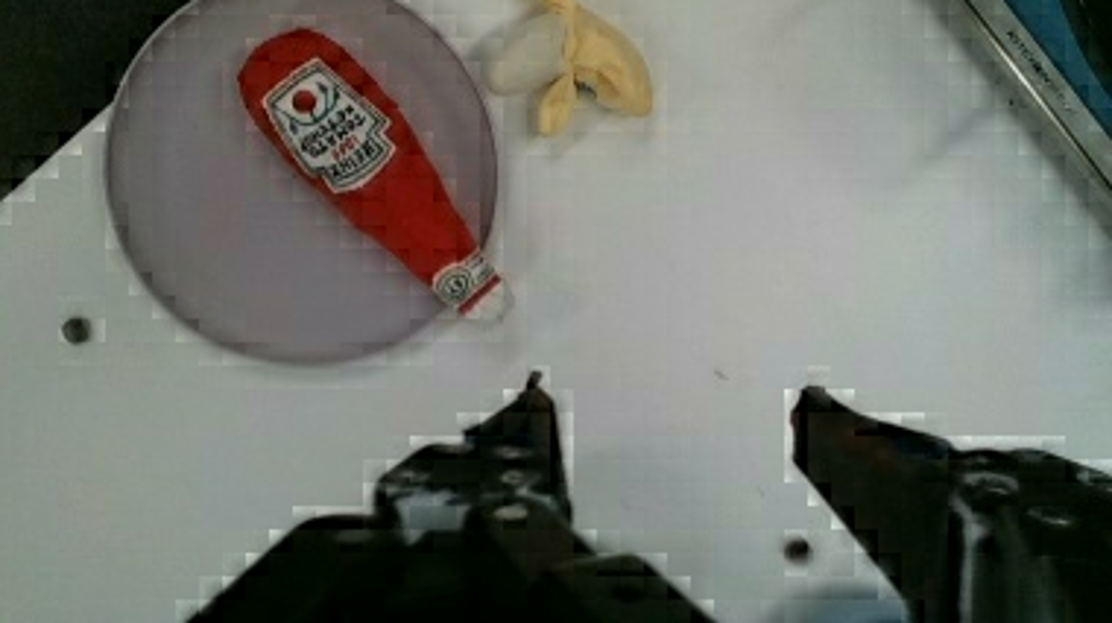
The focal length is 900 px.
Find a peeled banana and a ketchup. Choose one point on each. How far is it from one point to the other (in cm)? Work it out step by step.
Peeled banana: pixel (575, 54), depth: about 55.5 cm
Ketchup: pixel (361, 171), depth: about 53.2 cm
Difference across the image: about 14.8 cm
Depth difference = 55.5 - 53.2 = 2.3 cm
Distance = sqrt(difference across the image^2 + depth difference^2) = sqrt(14.8^2 + 2.3^2) = 15.0 cm
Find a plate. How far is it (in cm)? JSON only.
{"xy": [191, 285], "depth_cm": 56.5}
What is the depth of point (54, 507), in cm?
56.4
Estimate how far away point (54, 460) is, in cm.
56.7
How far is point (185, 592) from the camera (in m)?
0.571
